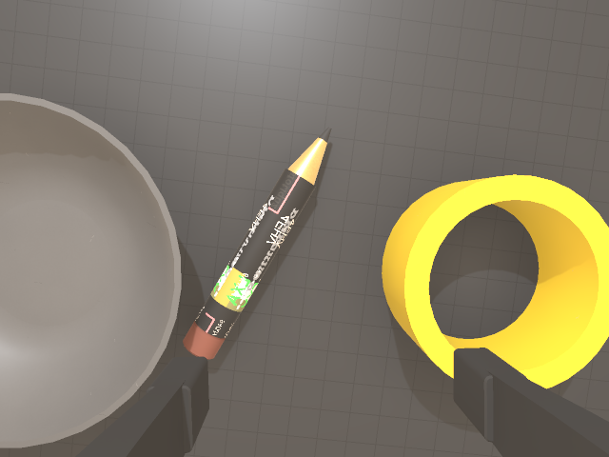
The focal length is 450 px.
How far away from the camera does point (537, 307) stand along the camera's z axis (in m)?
0.239

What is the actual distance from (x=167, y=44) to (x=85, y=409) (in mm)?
184

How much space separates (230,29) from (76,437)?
9.16 inches

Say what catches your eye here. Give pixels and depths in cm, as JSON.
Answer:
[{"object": "bowl", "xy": [76, 272], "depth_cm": 23.4}, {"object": "marker", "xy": [255, 252], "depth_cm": 22.2}]

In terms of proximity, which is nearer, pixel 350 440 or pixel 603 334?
pixel 603 334

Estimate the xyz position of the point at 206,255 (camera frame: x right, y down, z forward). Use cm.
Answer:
(-5.3, 1.4, 24.0)

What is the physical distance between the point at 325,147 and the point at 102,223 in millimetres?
122

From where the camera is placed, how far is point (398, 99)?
239 millimetres

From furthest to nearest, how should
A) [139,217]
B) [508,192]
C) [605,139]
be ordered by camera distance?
[605,139] > [139,217] > [508,192]

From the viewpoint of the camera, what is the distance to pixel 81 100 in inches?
9.20

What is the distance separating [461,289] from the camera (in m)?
0.246

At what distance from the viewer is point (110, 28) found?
0.232 metres

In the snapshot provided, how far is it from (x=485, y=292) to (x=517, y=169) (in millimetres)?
69

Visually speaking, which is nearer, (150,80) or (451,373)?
(451,373)

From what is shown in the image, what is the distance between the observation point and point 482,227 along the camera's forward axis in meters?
0.244

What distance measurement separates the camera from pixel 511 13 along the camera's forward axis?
239 mm

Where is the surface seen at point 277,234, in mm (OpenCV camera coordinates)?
(-14, 3, 223)

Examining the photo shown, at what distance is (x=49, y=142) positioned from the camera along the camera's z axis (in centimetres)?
21.5
